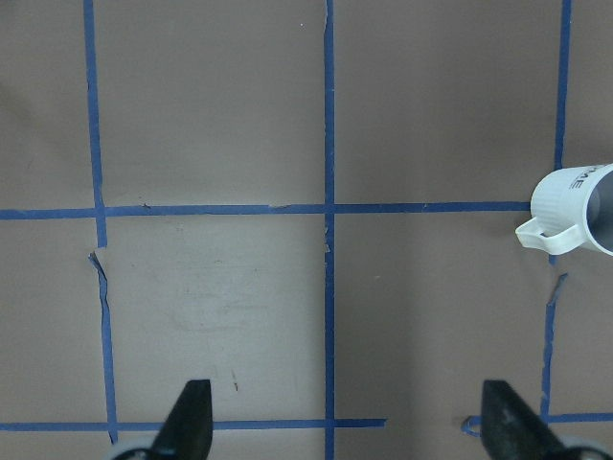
Query: Relative to the gripper, is the cup at 578,211 on the left?
Result: No
